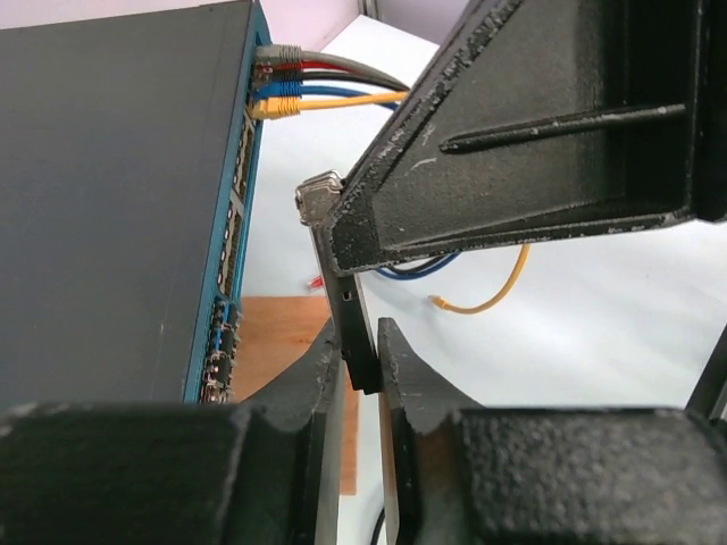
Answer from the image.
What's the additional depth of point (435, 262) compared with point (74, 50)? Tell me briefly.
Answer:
Something like 5.4 inches.
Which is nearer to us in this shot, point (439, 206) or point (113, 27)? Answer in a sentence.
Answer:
The closer one is point (439, 206).
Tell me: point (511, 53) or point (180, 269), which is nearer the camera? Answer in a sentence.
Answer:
Point (511, 53) is nearer the lens.
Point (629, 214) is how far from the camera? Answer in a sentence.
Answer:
Its depth is about 3.8 inches.
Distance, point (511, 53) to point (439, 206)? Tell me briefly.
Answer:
approx 1.4 inches
